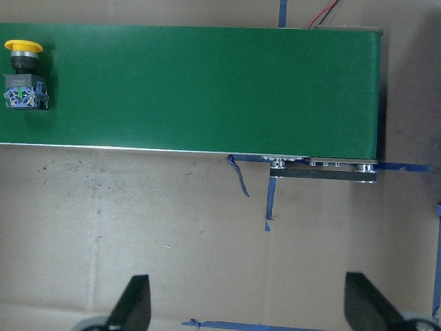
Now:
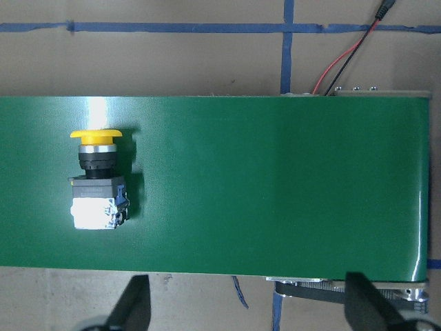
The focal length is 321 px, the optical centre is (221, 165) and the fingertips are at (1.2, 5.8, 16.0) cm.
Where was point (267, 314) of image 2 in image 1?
[263, 202]
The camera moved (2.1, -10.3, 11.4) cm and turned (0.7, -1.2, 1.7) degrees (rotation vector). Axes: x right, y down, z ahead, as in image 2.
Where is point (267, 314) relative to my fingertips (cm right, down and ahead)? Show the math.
Match in image 1: (263, 202)
Lens distortion: small
Without the rotation = (263, 202) rotated by (-0.7, 1.2, -1.7) degrees = (271, 205)
Parallax in y = 205 − 314 = -109 px
Pixels from centre = 205 − 165 = 40 px
Depth = (focal length × move down − pixels from centre × move ahead) ÷ parallax = (321 × (-10.3) − 40 × 11.4) ÷ (-109) = (-3306.3 − 456) ÷ (-109) = -3762.3 ÷ (-109) = 34.5 cm
Right of the camera = (x − centre x) × depth ÷ focal length = (267 − 221) × 34.5 ÷ 321 = 4.9 cm
Down from the camera = (y − centre y) × depth ÷ focal length = (314 − 165) × 34.5 ÷ 321 = 16.0 cm
Offset = (right, down, depth) − fingertips = (4.9, 16.0, 34.5) − (1.2, 5.8, 16.0) = (3.7, 10.2, 18.5) cm
Would closing now pinch that exact spot? no
